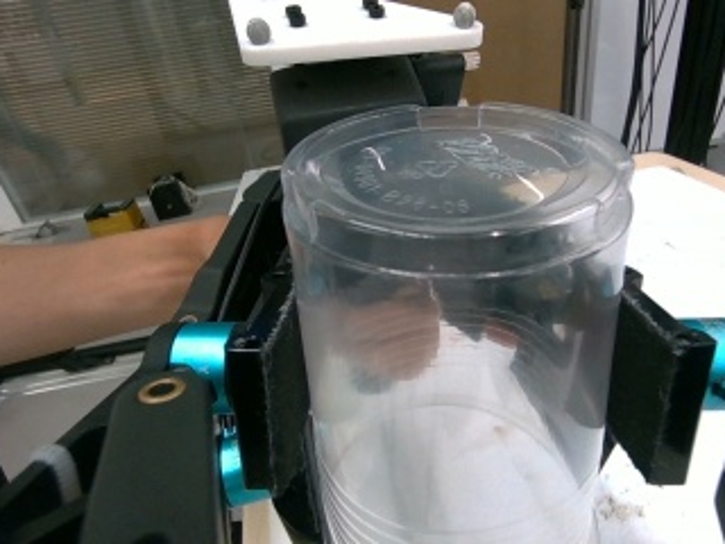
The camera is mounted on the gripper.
- point (177,184) further from lens than point (674,477)
1. No
2. Yes
- 2.
- point (14,44) further from lens than point (347,402)
1. No
2. Yes
- 2.
- point (184,168) further from lens than point (624,402)
1. Yes
2. No
- 1.
